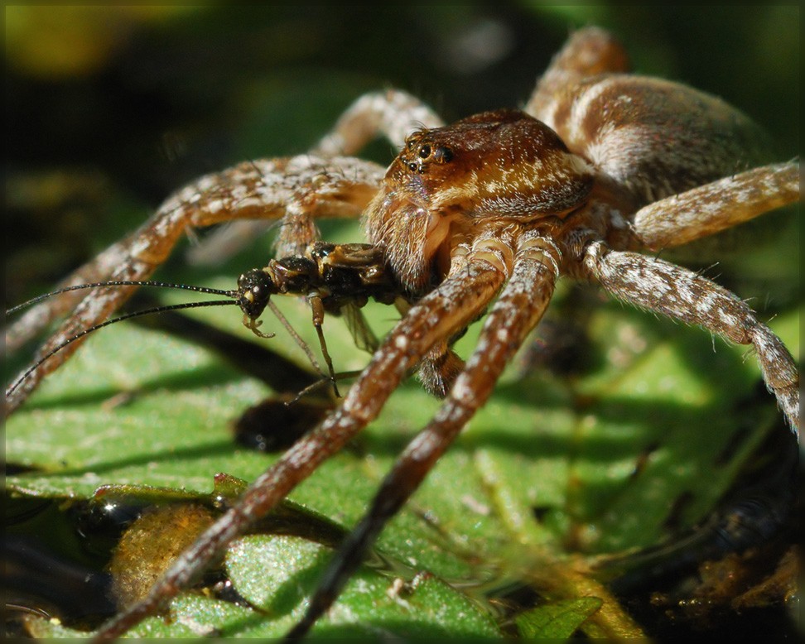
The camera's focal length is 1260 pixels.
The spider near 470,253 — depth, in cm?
5cm

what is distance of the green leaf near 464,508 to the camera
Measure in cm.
5cm

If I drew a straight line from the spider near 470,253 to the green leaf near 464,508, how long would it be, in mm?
9mm

